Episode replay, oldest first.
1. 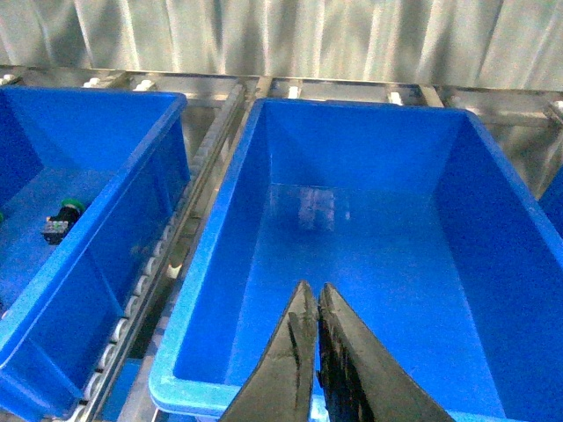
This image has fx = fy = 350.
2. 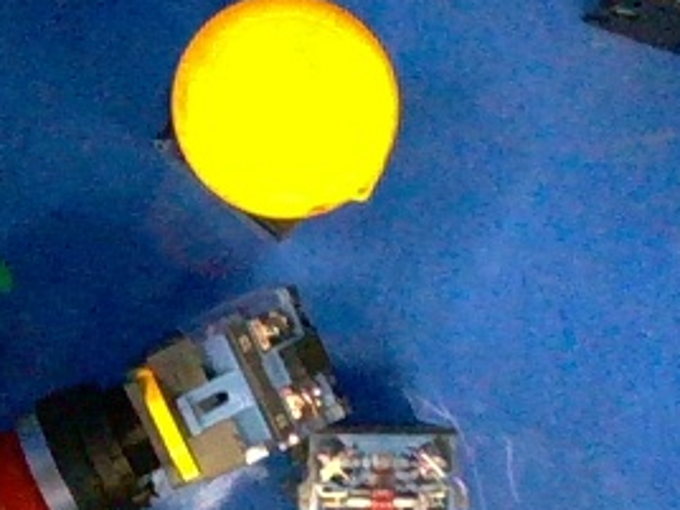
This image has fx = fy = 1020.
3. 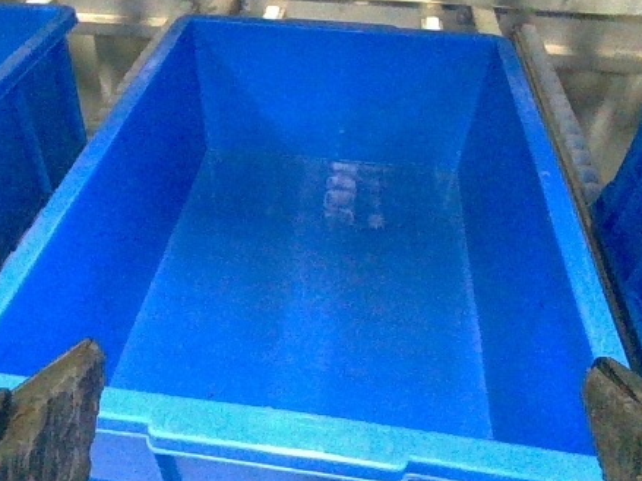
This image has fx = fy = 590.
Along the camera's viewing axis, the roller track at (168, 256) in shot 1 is 54 cm out.
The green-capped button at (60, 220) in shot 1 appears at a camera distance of 58 cm.
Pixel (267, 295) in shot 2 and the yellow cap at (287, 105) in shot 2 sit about 6 cm from each other.
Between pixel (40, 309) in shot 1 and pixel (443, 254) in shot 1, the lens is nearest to pixel (40, 309) in shot 1.
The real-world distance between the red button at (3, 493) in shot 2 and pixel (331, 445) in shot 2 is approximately 6 cm.
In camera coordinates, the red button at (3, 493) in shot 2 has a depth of 18 cm.
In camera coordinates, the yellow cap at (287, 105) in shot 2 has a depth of 16 cm.
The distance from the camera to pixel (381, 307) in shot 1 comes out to 49 cm.
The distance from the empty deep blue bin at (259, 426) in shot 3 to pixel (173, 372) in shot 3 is 24 cm.
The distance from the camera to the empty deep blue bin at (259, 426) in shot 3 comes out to 27 cm.
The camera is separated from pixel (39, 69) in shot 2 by 22 cm.
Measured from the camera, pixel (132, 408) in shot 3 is 27 cm away.
